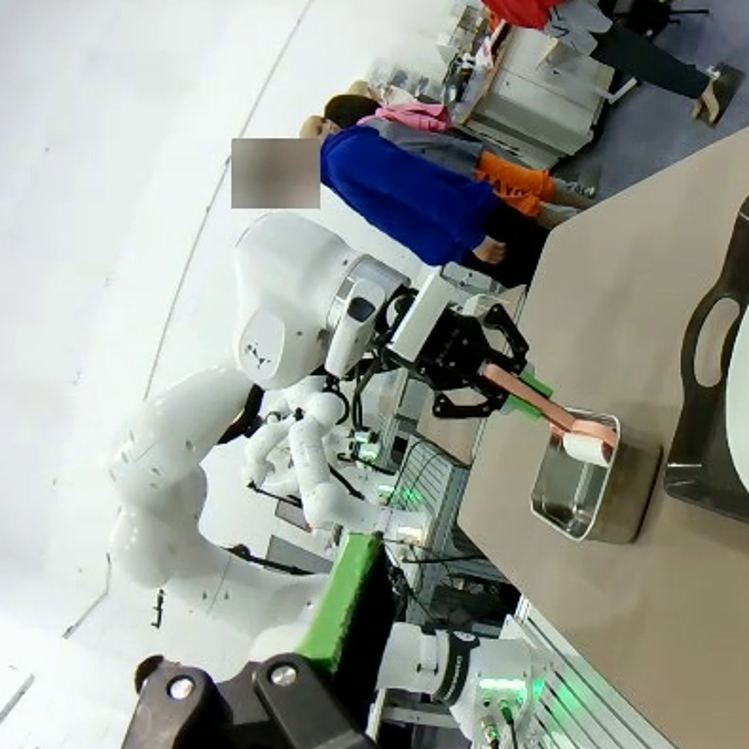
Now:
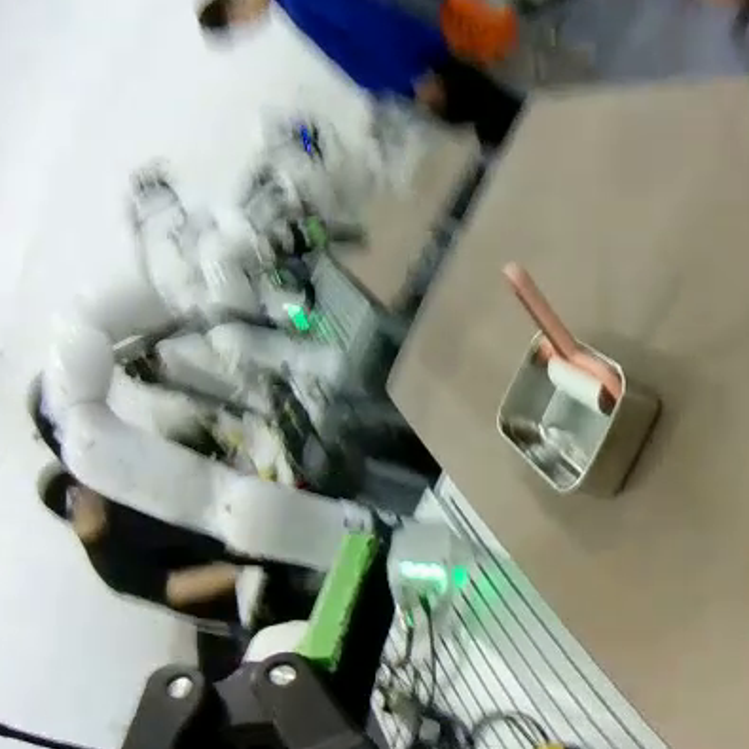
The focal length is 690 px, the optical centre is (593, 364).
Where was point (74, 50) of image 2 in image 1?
[145, 265]
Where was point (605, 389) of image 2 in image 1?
[605, 443]
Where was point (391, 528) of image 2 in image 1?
[469, 645]
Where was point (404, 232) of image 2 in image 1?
hidden
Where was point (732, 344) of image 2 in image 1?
[712, 376]
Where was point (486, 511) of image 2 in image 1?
[537, 598]
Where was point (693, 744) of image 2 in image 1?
out of view
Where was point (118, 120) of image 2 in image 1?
[197, 329]
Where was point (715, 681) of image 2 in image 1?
[731, 689]
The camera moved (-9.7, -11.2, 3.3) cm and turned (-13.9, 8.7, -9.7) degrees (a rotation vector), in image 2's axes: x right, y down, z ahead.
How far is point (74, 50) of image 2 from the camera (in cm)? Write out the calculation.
Same point in image 1: (145, 265)
Lens distortion: too large to triangulate
Depth ≈ 304.6 cm
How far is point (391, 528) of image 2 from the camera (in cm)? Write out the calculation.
Same point in image 1: (469, 645)
Lens distortion: too large to triangulate
Depth ≈ 104.4 cm
